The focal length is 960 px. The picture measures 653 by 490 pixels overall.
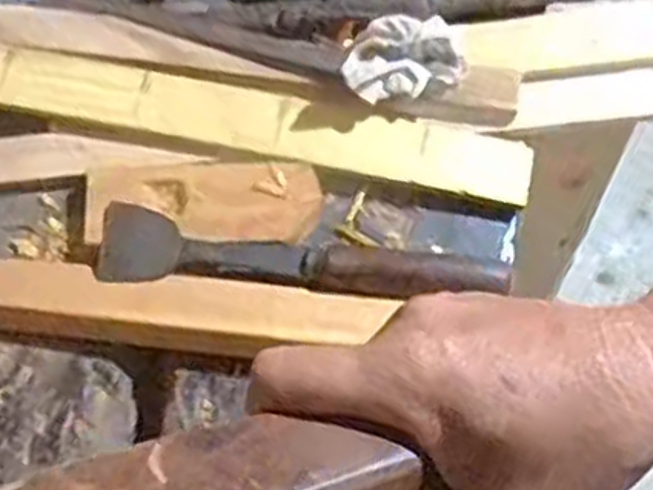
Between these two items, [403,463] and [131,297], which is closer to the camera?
[403,463]

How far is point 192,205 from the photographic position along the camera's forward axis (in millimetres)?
656

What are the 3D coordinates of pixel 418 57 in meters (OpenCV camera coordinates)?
(0.065, -0.132, 0.687)

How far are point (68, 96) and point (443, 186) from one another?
0.270m

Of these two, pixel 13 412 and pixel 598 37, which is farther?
pixel 598 37

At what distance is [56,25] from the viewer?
70.6cm

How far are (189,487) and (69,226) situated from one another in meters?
0.440

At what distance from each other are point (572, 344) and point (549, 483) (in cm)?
4.0

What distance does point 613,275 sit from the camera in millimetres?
1413

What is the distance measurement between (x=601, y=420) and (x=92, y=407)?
1.405 ft

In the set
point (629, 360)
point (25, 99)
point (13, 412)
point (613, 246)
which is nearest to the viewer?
point (629, 360)

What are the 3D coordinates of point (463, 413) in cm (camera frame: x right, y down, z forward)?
(3.9, 4.8, 27.4)

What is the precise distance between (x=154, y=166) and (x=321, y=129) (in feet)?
0.392

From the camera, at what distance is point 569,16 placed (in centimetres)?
73.8

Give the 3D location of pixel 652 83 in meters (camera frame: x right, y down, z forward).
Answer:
(0.237, -0.118, 0.713)

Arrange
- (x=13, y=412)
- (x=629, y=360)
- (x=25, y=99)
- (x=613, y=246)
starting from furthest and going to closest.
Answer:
(x=613, y=246) → (x=25, y=99) → (x=13, y=412) → (x=629, y=360)

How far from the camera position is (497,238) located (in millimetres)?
674

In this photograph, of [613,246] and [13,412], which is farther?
[613,246]

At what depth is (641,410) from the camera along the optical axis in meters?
0.270

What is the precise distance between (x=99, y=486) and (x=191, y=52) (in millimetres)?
493

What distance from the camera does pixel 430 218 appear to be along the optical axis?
677mm

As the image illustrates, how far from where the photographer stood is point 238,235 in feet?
2.127

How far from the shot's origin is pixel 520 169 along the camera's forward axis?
2.248ft
